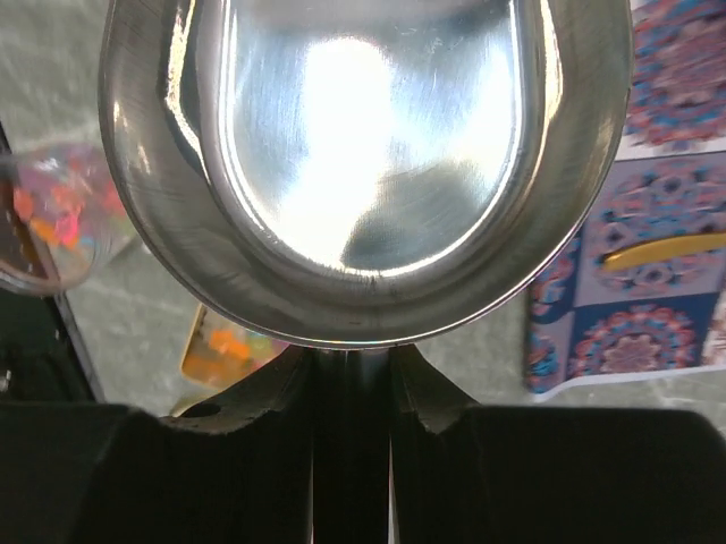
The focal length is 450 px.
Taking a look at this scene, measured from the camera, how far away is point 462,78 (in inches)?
3.83

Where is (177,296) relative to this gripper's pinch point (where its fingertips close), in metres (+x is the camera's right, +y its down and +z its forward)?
(-0.144, 0.002, 0.193)

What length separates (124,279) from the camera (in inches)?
13.20

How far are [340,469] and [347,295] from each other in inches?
1.62

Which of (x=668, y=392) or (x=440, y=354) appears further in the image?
(x=668, y=392)

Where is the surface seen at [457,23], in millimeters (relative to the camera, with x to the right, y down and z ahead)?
(18, -53, 94)

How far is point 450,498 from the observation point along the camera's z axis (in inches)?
1.79

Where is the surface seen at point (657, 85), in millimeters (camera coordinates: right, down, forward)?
(183, -118, 282)

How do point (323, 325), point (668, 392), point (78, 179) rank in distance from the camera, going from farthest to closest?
point (668, 392) > point (78, 179) > point (323, 325)

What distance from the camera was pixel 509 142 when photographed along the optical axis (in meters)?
0.099

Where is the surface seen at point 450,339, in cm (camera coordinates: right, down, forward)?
(6.5, 5.7, 36.8)

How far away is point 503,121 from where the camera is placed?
9.8 centimetres

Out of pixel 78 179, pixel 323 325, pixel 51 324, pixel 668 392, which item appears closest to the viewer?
pixel 323 325

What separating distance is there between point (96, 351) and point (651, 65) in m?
0.456

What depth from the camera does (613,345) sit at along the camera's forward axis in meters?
0.375

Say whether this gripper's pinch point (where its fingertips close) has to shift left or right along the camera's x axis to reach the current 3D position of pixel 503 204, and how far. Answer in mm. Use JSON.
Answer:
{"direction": "right", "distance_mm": 35}

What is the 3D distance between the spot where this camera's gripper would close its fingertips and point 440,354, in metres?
0.241

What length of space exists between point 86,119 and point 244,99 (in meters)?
0.247

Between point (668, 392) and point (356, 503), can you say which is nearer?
point (356, 503)

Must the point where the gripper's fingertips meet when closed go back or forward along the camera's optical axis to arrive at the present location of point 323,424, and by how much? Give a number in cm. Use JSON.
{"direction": "back", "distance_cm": 4.5}

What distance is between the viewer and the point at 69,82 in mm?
273

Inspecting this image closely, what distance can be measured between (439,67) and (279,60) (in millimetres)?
35

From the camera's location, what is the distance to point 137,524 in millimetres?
39

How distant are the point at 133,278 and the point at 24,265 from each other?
67mm

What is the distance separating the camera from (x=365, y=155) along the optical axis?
3.95 inches
